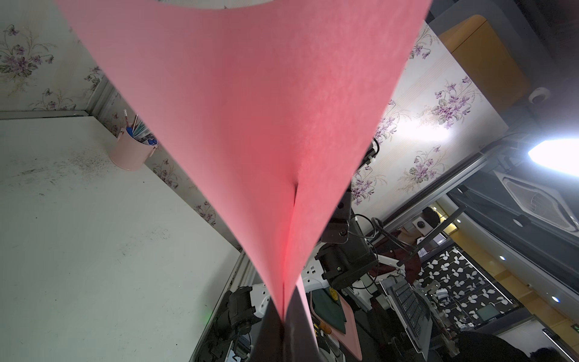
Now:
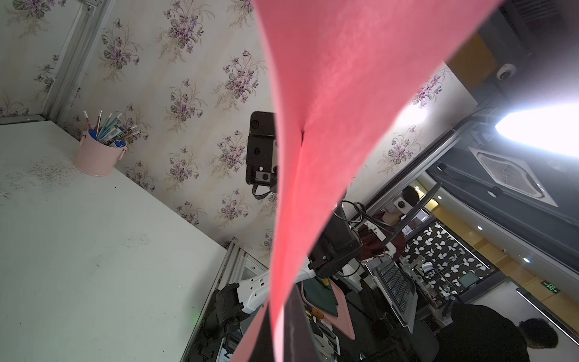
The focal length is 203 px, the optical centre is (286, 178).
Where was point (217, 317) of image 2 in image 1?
[229, 318]
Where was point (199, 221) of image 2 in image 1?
[216, 221]
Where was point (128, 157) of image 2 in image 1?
[157, 155]
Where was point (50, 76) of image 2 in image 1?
[98, 77]
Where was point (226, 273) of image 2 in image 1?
[239, 275]
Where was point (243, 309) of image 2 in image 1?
[255, 314]
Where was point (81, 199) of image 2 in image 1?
[114, 190]
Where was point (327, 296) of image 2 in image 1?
[336, 312]
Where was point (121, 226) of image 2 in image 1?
[147, 219]
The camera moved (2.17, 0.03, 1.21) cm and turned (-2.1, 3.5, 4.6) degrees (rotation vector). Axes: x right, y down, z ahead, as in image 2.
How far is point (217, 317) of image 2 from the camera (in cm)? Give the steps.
Match in image 1: (229, 318)
Lens distortion: small, but non-square pixels can throw off triangulation
Estimated depth: about 50.5 cm
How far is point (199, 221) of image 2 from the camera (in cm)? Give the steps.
Match in image 1: (216, 221)
Lens distortion: small
Corrected for the turn = (216, 221) rotated by (2.1, -3.5, -4.6) degrees = (206, 220)
Shift in x = 206 - 199 = 7 px, too small to triangulate
Estimated depth: about 82.4 cm
